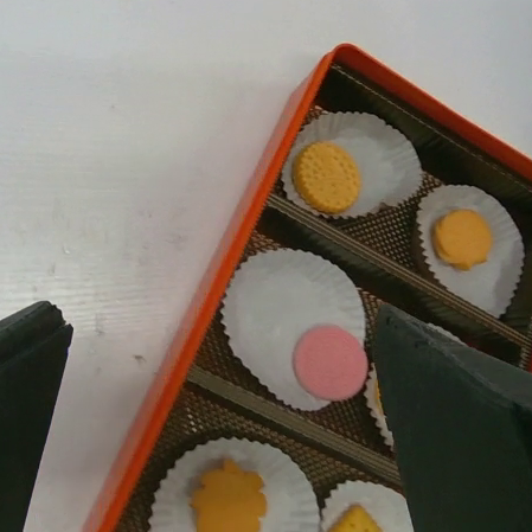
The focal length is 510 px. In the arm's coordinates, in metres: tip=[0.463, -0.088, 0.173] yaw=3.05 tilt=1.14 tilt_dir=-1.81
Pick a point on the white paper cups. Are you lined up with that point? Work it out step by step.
White paper cups: at (271, 307)
Where the gripper would land if it went straight down: (145, 342)
Error right in the picture ≈ 0.072 m
Error up in the picture ≈ 0.022 m
Picture right, in the arm's axes = (cos(yaw), sin(yaw)) = (cos(3.05), sin(3.05)) = (-0.996, 0.091)
Picture up, in the arm's axes = (-sin(yaw), cos(yaw)) = (-0.091, -0.996)
Move = error right × picture right + error up × picture up = 0.072 × (-0.996, 0.091) + 0.022 × (-0.091, -0.996) = (-0.074, -0.015) m
Goal = tip + move = (0.463, -0.088) + (-0.074, -0.015) = (0.389, -0.103) m
Length of the move = √((-0.074)² + (-0.015)²) = 0.076 m
Lined up (within 0.02 m)? 0.076 ≥ 0.02, so no
